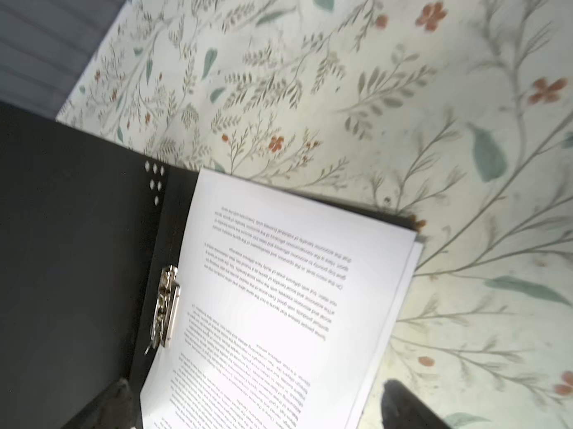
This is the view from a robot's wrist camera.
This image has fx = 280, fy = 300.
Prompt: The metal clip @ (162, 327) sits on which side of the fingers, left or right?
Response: left

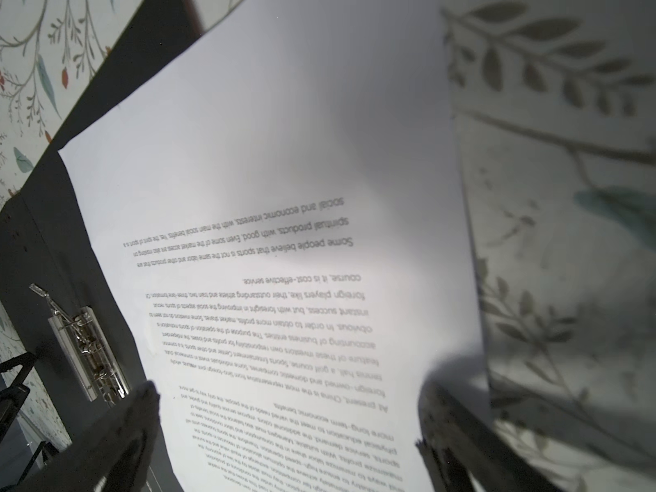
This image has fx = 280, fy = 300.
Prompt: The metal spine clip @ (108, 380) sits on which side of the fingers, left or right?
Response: left

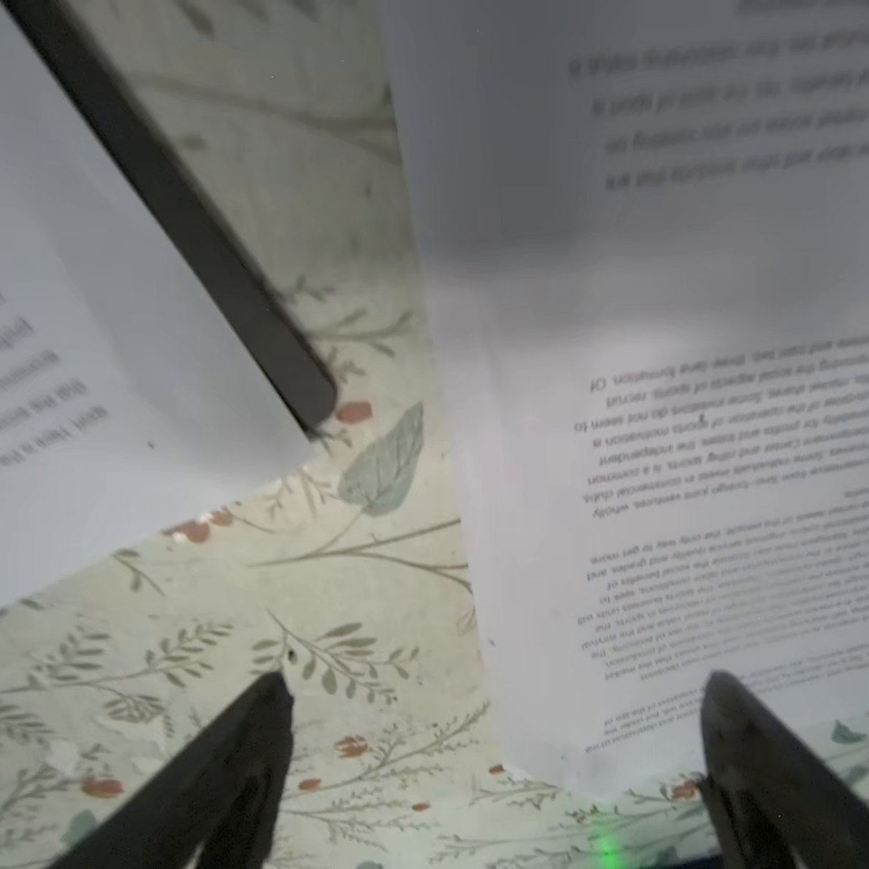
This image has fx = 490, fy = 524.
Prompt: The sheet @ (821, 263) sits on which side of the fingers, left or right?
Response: right

